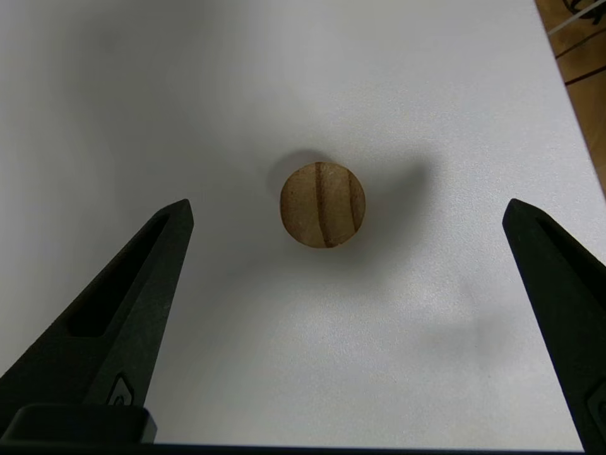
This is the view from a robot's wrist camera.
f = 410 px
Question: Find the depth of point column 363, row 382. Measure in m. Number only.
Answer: 0.183

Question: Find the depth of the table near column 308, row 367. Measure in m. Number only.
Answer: 0.183

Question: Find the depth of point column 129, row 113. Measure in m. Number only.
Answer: 0.173

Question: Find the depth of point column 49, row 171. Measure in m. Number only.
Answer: 0.177

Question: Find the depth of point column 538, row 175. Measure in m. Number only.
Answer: 0.171

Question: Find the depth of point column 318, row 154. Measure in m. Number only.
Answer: 0.173

